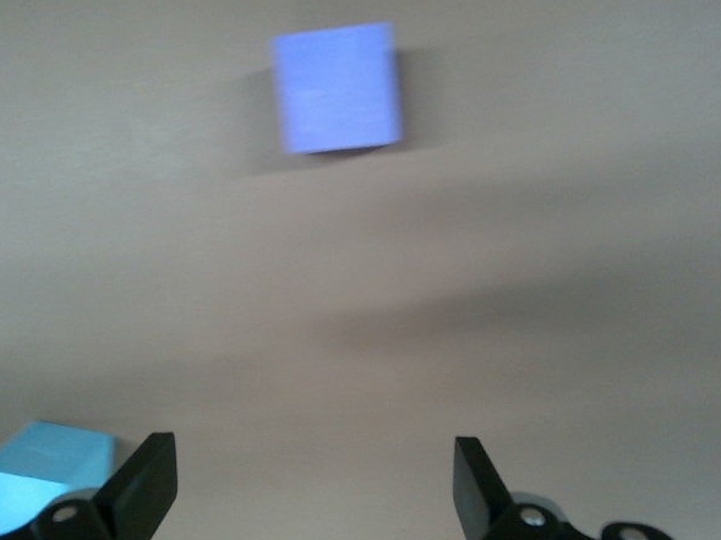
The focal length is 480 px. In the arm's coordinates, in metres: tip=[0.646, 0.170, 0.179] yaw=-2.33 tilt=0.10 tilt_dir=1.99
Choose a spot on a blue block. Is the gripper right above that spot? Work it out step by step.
Blue block: pixel (336, 75)
Spot straight below the gripper: (342, 304)
Offset right in the image ≈ 0.001 m
Offset up in the image ≈ 0.143 m
Image right, in the arm's axes = (cos(yaw), sin(yaw)) = (cos(-2.33), sin(-2.33)) = (-0.688, -0.725)
Image up, in the arm's axes = (-sin(yaw), cos(yaw)) = (0.725, -0.688)
Move = offset right * image right + offset up * image up = 0.001 * (-0.688, -0.725) + 0.143 * (0.725, -0.688) = (0.103, -0.099) m
Goal = tip + move = (0.646, 0.170) + (0.103, -0.099) = (0.749, 0.071) m
Length of the move = sqrt(0.103^2 + (-0.099)^2) = 0.143 m
Lined up (within 0.02 m)? 0.143 >= 0.02, so no
